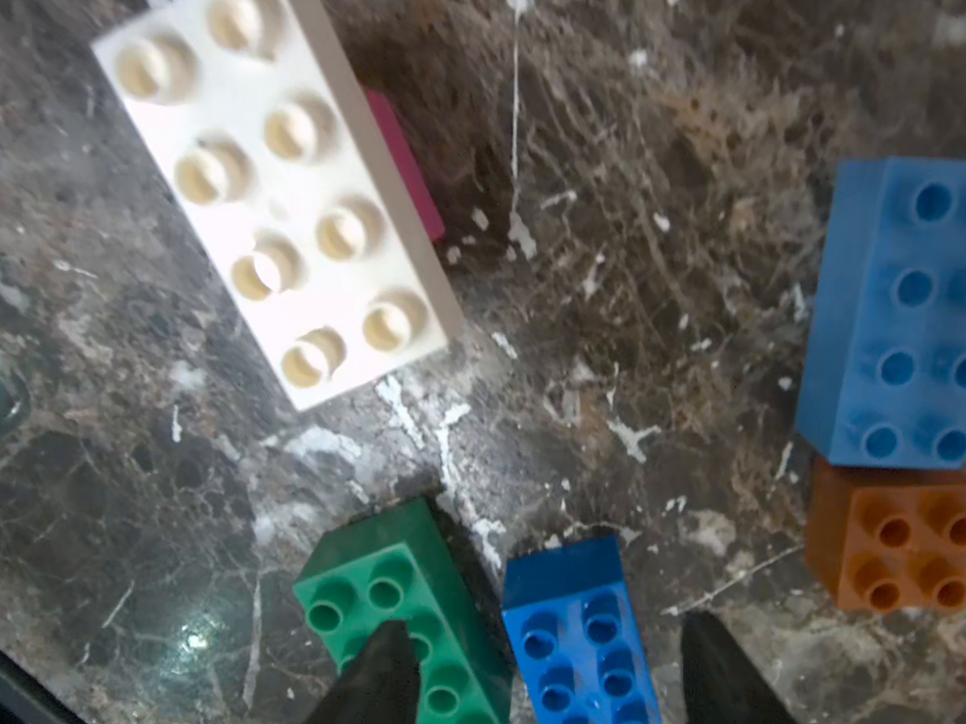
the depth move for the white brick at pixel (276, 181) to reach the small blue brick at pixel (580, 652), relative to the camera, is farther
The small blue brick at pixel (580, 652), compared to the white brick at pixel (276, 181), appears on the right side in the image.
To get the longer blue brick at pixel (908, 308) to the position of the small blue brick at pixel (580, 652), move it in camera terms 2.6 in left, 3.2 in down and 1.0 in forward.
The vertical direction in the image that takes the gripper toward the white brick at pixel (276, 181) is up.
